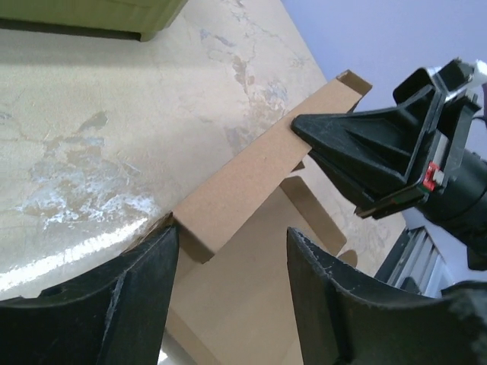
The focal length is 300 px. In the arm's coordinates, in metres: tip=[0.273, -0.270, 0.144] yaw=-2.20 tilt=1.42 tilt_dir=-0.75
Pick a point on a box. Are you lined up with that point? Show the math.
Box: at (230, 317)
Going straight down, the gripper lands at: (232, 233)
Error right in the image ≈ 0.097 m
Error up in the image ≈ -0.018 m
Image right, in the arm's axes = (cos(yaw), sin(yaw)) = (cos(-2.20), sin(-2.20)) = (-0.589, -0.808)
Image up, in the arm's axes = (-sin(yaw), cos(yaw)) = (0.808, -0.589)
Move = error right · image right + error up · image up = 0.097 · (-0.589, -0.808) + (-0.018) · (0.808, -0.589) = (-0.072, -0.068) m
New position = tip + move = (0.273, -0.270) + (-0.072, -0.068) = (0.201, -0.338) m
Length of the move = √((-0.072)² + (-0.068)²) = 0.099 m
Lined up (within 0.02 m)? 0.099 ≥ 0.02, so no
